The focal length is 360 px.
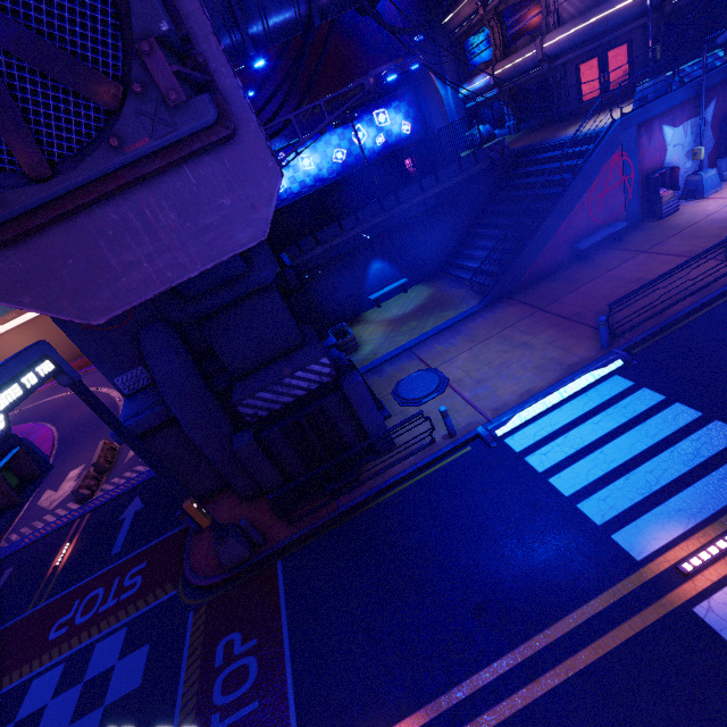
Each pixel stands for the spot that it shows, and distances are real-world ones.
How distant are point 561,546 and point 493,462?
8.51ft

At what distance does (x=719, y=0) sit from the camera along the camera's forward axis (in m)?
20.2

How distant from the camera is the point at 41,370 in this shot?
6.75 meters

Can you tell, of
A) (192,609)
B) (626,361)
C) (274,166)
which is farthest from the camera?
(626,361)

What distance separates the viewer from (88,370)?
4372 centimetres

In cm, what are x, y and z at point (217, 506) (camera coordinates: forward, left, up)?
(1248, 501, -490)

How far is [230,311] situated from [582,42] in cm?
2536

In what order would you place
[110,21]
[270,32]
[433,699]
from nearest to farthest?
[110,21], [433,699], [270,32]

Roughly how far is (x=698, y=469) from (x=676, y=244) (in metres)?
11.0

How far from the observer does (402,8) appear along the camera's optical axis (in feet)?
89.7

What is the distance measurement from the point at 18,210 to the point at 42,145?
925 millimetres

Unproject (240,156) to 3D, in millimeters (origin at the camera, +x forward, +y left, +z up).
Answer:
(5621, 1906, 3206)

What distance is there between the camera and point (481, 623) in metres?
6.80

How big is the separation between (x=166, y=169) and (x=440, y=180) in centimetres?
1803

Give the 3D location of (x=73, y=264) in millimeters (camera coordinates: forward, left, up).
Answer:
(5535, 4419, 1514)

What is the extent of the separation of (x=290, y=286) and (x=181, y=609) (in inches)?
431

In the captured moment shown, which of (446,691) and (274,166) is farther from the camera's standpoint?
(446,691)

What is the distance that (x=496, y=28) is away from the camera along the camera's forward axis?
24.8 metres

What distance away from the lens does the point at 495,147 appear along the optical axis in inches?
831

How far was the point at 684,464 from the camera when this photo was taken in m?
7.65

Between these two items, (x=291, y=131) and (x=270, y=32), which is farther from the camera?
(x=291, y=131)

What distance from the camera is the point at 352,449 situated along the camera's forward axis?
1005cm

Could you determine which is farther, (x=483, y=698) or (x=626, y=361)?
(x=626, y=361)
